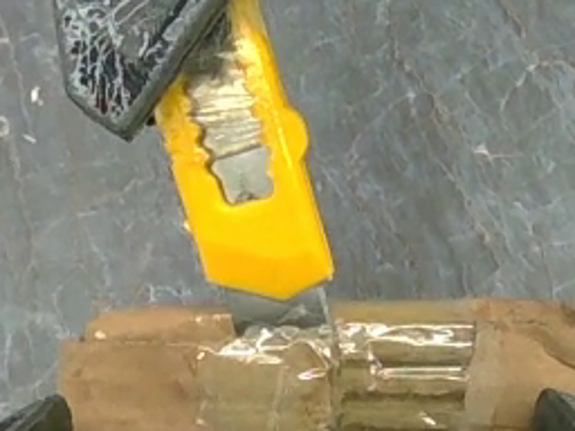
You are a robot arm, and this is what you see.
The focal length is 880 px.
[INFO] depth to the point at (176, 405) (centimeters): 15.7
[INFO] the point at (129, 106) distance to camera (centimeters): 14.2
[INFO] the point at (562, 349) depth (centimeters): 14.4
